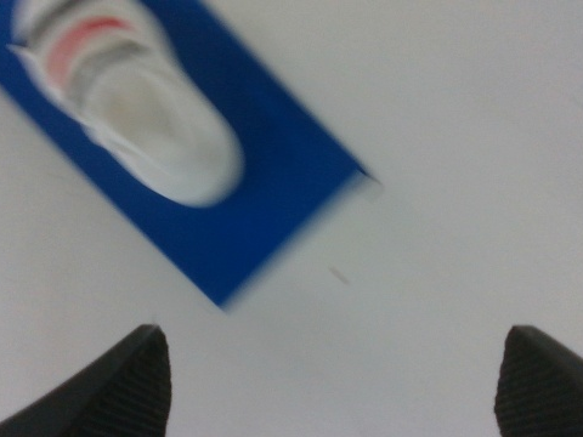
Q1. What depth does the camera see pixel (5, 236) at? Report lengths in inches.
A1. 10.9 inches

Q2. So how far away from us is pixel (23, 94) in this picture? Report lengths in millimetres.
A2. 283 millimetres

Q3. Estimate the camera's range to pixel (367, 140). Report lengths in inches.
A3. 11.2 inches

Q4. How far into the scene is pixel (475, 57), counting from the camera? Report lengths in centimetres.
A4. 28.3 centimetres

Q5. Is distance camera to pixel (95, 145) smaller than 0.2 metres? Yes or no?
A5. No

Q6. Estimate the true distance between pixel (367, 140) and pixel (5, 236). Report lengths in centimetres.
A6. 18.8 centimetres

